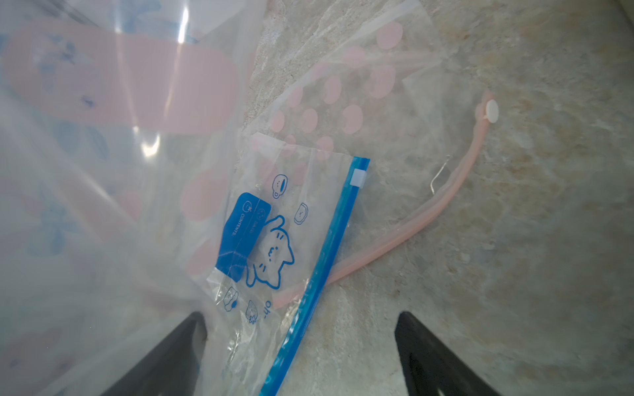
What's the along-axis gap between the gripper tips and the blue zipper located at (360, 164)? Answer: 13 cm
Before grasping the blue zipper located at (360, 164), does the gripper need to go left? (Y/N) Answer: N
